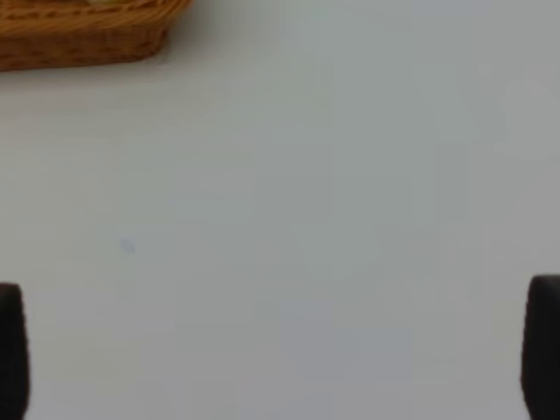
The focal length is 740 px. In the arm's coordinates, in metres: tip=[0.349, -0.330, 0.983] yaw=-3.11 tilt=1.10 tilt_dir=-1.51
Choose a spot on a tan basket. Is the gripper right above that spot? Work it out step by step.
Tan basket: pixel (19, 36)
Going straight down, the gripper lands: below the image
Gap right in the image ≈ -0.165 m
Gap up in the image ≈ 0.304 m
Image right, in the arm's axes = (cos(yaw), sin(yaw)) = (cos(-3.11), sin(-3.11)) = (-1.000, -0.032)
Image up, in the arm's axes = (-sin(yaw), cos(yaw)) = (0.032, -1.000)
Move = gap right · image right + gap up · image up = -0.165 · (-1.000, -0.032) + 0.304 · (0.032, -1.000) = (0.175, -0.299) m
Goal = tip + move = (0.349, -0.330) + (0.175, -0.299) = (0.524, -0.629) m
Length of the move = √(0.175² + (-0.299)²) = 0.346 m
Lined up (within 0.02 m)? 0.346 ≥ 0.02, so no
